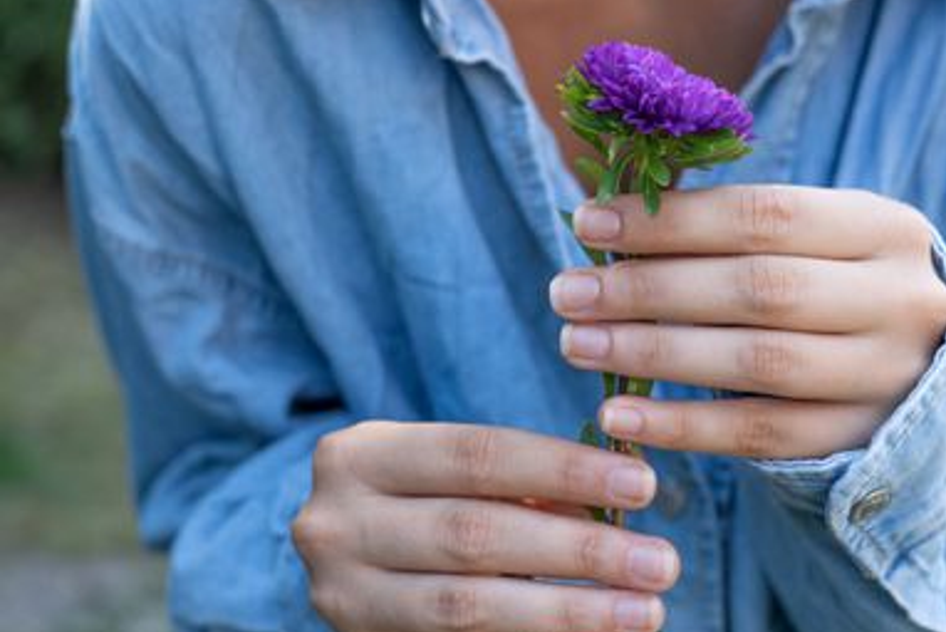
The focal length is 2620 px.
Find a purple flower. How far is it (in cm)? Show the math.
Pixel: (659, 92)
Edges: (580, 63), (751, 127)
Size in pixels = sqrt((751 - 580)^2 + (127 - 63)^2) = 183 px
Actual size: about 4.4 cm
Distance from the camera = focal length * actual size / size in pixels = 2620 * 4.4 / 183 = 63.0 cm
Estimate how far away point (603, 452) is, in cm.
69.6
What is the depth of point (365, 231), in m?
0.837
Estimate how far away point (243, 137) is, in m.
0.811
